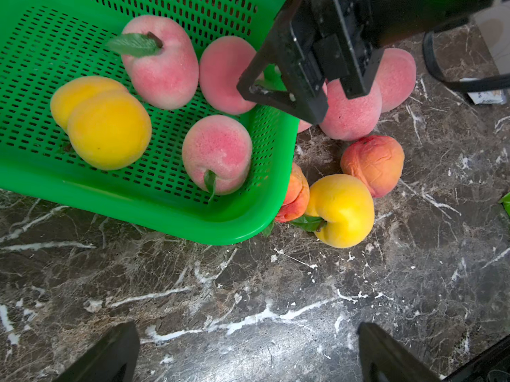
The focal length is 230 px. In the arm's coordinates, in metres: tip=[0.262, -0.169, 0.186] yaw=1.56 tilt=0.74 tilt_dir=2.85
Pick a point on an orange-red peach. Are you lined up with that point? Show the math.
Orange-red peach: at (293, 194)
Where the gripper would land if lowered vertically: (208, 287)
Error right in the image ≈ 0.082 m
Error up in the image ≈ 0.093 m
Image right, in the arm's axes = (cos(yaw), sin(yaw)) = (cos(1.56), sin(1.56)) = (0.011, 1.000)
Image up, in the arm's axes = (-sin(yaw), cos(yaw)) = (-1.000, 0.011)
Move = error right * image right + error up * image up = 0.082 * (0.011, 1.000) + 0.093 * (-1.000, 0.011) = (-0.092, 0.083) m
Target = tip + move = (0.262, -0.169) + (-0.092, 0.083) = (0.170, -0.086) m
Length of the move = sqrt((-0.092)^2 + 0.083^2) = 0.124 m
Lined up (within 0.02 m)? 0.124 >= 0.02, so no
